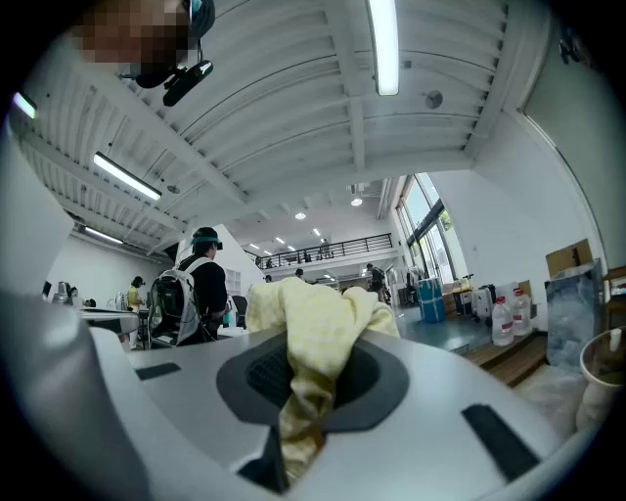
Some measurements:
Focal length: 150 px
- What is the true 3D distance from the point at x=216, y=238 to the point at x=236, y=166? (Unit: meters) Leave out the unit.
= 1.32
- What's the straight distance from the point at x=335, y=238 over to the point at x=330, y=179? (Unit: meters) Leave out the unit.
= 4.98
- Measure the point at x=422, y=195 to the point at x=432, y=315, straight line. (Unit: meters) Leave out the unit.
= 3.61
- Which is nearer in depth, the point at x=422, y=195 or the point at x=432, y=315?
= point at x=432, y=315
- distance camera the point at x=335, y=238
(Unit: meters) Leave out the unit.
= 6.91
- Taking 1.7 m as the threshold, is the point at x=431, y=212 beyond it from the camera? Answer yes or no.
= yes
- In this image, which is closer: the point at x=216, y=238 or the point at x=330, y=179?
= point at x=216, y=238
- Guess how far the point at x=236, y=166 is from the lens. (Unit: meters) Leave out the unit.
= 1.74
